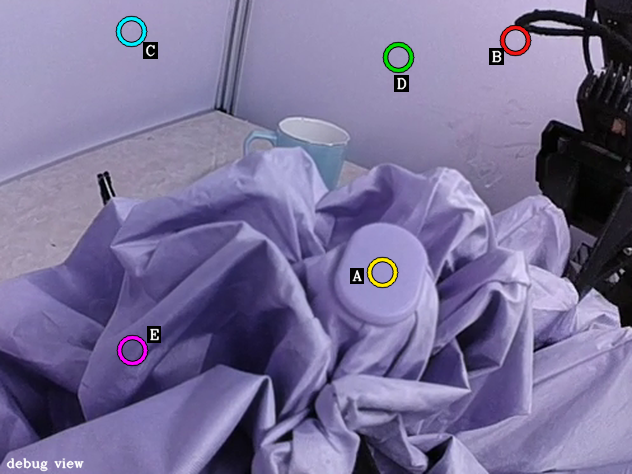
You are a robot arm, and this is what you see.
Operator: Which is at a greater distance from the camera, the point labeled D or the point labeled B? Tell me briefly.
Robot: The point labeled D lies farther out.
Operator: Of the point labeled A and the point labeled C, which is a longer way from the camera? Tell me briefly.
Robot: The point labeled C is the farther one.
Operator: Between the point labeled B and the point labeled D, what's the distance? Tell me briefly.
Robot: Approximately 0.200 metres.
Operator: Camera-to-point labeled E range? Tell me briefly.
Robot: That's 0.093 metres.
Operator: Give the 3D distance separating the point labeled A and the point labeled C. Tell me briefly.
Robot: 0.659 metres or so.
